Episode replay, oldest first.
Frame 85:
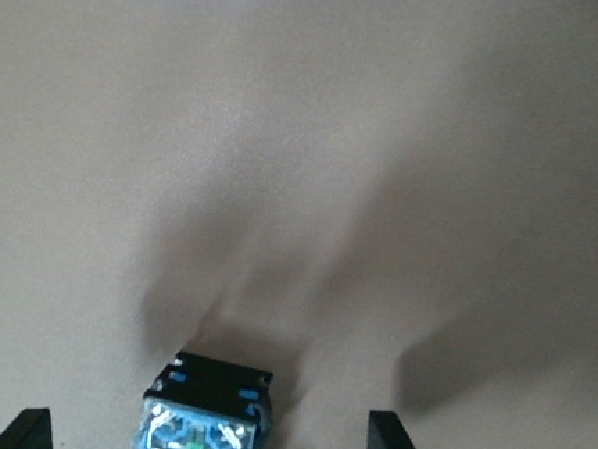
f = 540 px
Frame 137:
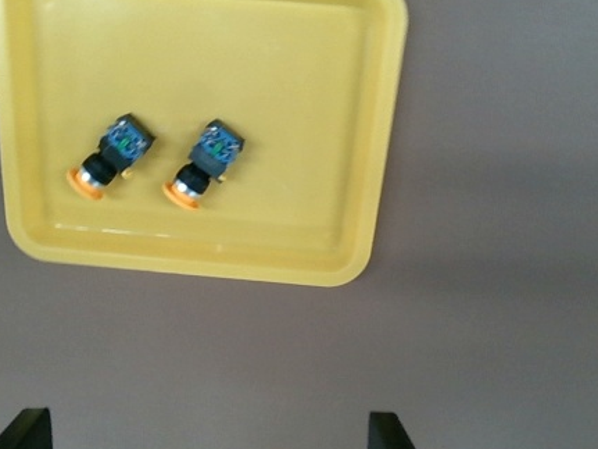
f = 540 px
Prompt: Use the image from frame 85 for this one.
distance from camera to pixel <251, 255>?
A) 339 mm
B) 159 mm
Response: B

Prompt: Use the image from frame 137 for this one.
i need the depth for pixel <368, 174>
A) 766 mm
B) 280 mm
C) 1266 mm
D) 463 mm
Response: D

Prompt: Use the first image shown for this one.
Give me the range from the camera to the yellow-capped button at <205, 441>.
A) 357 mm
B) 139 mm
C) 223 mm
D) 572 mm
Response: B

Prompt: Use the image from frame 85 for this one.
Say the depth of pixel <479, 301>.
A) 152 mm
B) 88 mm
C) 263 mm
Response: A

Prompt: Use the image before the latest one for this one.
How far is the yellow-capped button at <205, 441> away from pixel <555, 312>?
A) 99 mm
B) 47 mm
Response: A

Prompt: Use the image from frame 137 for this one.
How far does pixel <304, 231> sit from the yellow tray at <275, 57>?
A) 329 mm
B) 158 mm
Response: B

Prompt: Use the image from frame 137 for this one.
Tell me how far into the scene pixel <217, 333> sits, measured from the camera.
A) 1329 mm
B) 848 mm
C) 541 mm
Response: C

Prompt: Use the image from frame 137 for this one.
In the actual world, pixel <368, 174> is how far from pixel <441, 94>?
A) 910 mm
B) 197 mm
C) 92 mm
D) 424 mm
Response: C

